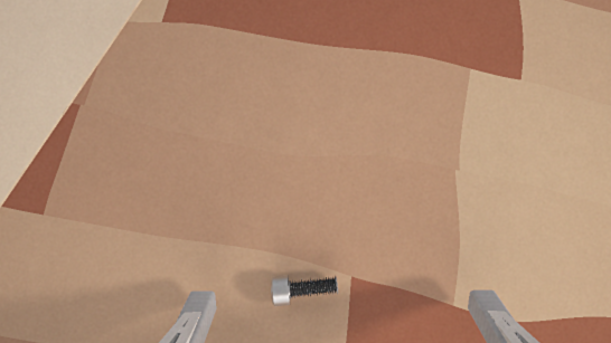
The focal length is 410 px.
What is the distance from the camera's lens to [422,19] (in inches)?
8.53

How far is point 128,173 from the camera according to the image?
0.195 m

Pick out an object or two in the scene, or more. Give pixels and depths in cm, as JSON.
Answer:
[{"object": "bolt", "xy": [299, 288], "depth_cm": 17.1}]

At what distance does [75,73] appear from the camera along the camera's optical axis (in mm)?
209

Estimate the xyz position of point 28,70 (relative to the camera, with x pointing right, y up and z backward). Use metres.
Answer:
(-0.138, 0.050, -0.209)

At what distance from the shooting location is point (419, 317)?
175mm

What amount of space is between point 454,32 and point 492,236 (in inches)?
4.16

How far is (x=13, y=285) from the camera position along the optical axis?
0.595 ft

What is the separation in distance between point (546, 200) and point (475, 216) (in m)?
0.035

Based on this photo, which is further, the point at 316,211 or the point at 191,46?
the point at 191,46

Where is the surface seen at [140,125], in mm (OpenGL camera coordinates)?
(-80, 22, -202)

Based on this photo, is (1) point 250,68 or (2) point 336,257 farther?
(1) point 250,68

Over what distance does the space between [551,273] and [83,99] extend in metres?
0.233

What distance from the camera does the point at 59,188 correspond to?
0.634 ft

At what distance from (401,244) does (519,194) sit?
6.1cm

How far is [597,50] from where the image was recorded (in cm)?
21.0

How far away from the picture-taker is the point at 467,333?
6.81 inches
